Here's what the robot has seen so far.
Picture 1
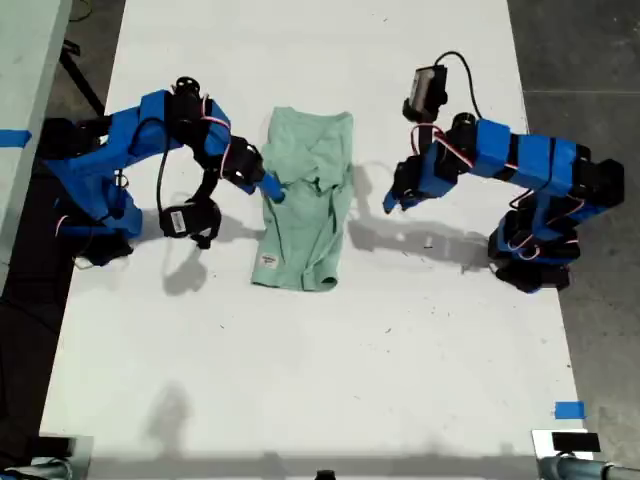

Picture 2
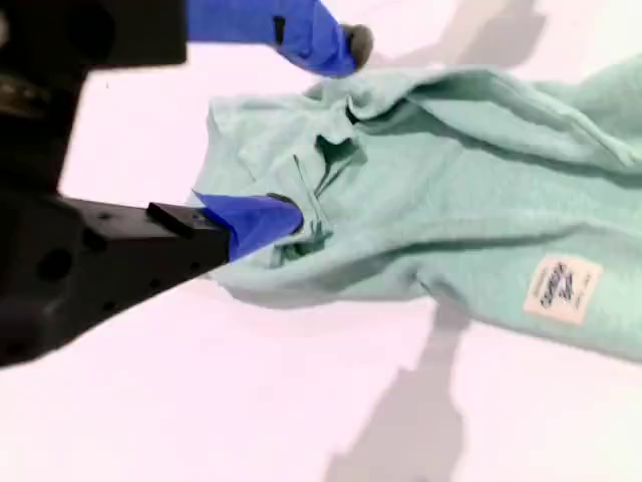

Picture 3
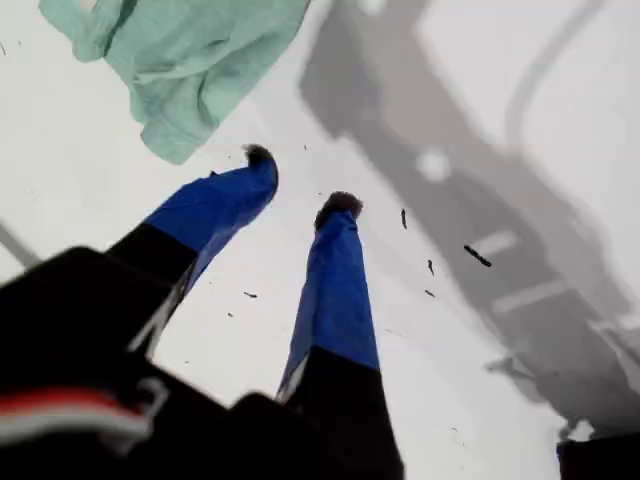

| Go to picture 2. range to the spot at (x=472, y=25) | 20 cm. |
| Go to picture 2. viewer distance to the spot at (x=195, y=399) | 26 cm. |
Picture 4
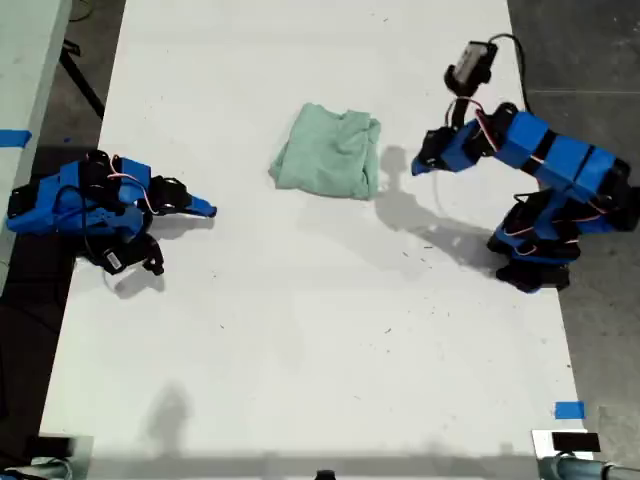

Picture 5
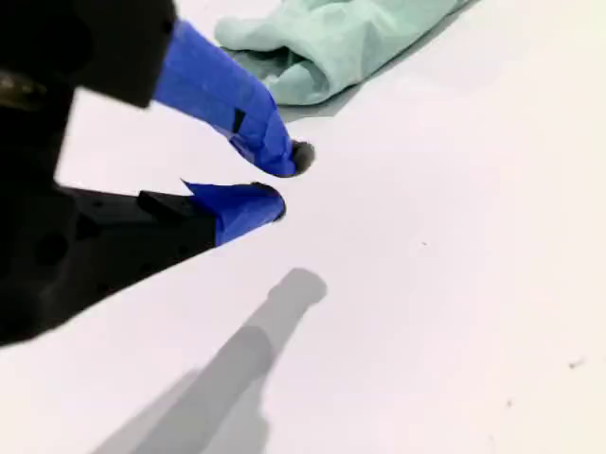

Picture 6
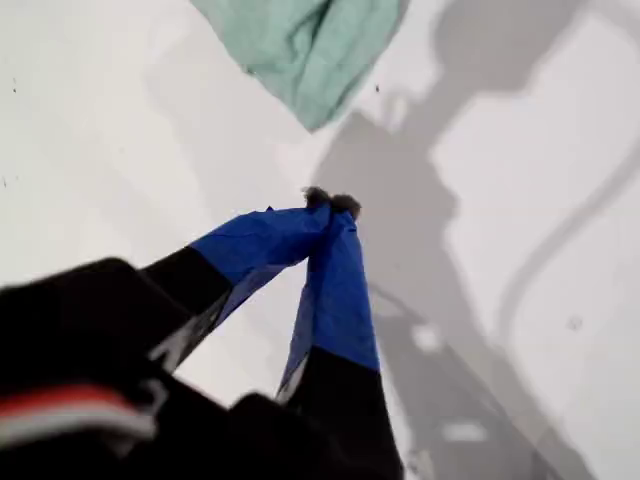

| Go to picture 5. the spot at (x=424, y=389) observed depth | 11 cm. |
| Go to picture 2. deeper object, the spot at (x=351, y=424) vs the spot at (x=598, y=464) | The spot at (x=351, y=424). |
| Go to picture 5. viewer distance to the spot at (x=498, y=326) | 12 cm. |
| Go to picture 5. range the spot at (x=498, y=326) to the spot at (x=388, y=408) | 4 cm. |
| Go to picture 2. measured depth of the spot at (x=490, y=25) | 20 cm. |
